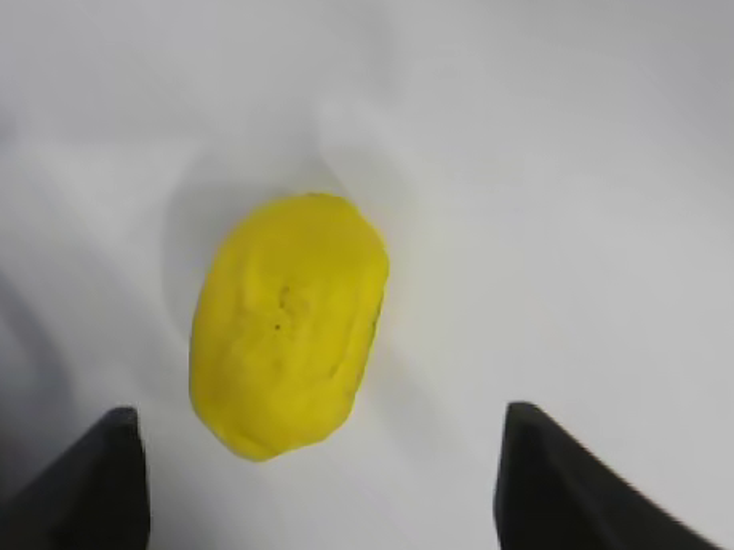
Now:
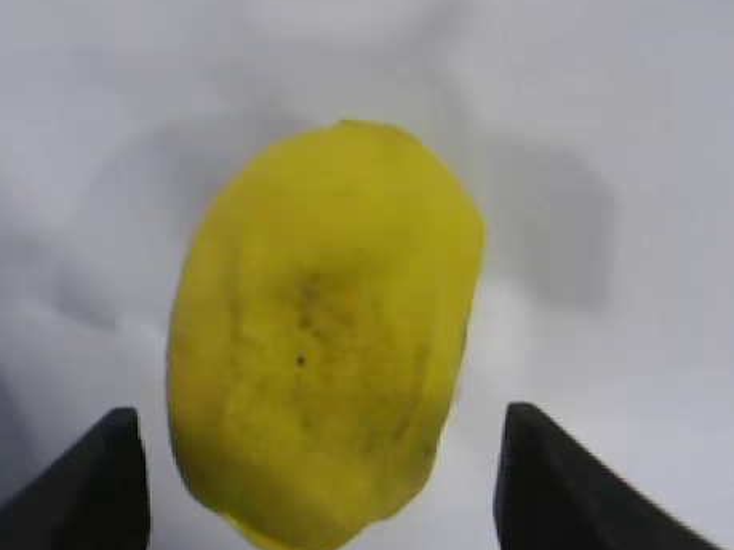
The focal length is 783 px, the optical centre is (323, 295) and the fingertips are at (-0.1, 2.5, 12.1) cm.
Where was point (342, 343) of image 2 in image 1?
[302, 318]
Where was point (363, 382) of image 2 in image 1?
[313, 342]
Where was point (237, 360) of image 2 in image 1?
[238, 324]
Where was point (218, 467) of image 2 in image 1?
[218, 390]
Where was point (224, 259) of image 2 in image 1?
[236, 264]
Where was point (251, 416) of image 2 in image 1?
[243, 357]
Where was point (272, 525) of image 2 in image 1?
[248, 430]
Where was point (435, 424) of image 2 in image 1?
[354, 375]
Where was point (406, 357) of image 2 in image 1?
[339, 329]
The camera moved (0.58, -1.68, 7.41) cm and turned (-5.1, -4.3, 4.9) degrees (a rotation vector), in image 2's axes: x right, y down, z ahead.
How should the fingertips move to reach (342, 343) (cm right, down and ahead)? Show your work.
Match in image 1: (302, 318)
Lens distortion: small
Corrected for the turn = (302, 318) rotated by (5.1, 4.3, -4.9) degrees = (360, 247)
Parallax in y = 247 - 343 = -96 px
Pixels from centre = 247 - 295 = -48 px
Depth = (focal length · move down - pixels from centre · move ahead) / parallax = (783 · (-1.68) - (-48) · 7.41) / (-96) = (-1315.44 - (-355.68)) / (-96) = -959.76 / (-96) = 10.0 cm
Right of the camera = (x - centre x) · depth / focal length = (342 - 323) · 10.0 / 783 = 0.2 cm
Down from the camera = (y - centre y) · depth / focal length = (343 - 295) · 10.0 / 783 = 0.6 cm
Offset = (right, down, depth) - fingertips = (0.2, 0.6, 10.0) - (-0.1, 2.5, 12.1) = (0.3, -1.9, -2.1) cm
Would the fingertips close on that exact spot? no
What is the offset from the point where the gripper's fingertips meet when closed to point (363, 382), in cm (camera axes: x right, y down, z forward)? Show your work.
Match in image 1: (313, 342)
Lens distortion: small
Corrected for the turn = (313, 342) rotated by (5.1, 4.3, -4.9) degrees = (373, 270)
Parallax in y = 270 - 382 = -112 px
Pixels from centre = 270 - 295 = -25 px
Depth = (focal length · move down - pixels from centre · move ahead) / parallax = (783 · (-1.68) - (-25) · 7.41) / (-112) = (-1315.44 - (-185.25)) / (-112) = -1130.19 / (-112) = 10.1 cm
Right of the camera = (x - centre x) · depth / focal length = (363 - 323) · 10.1 / 783 = 0.5 cm
Down from the camera = (y - centre y) · depth / focal length = (382 - 295) · 10.1 / 783 = 1.1 cm
Offset = (right, down, depth) - fingertips = (0.5, 1.1, 10.1) - (-0.1, 2.5, 12.1) = (0.6, -1.4, -2.0) cm
Would the fingertips close on that exact spot? no
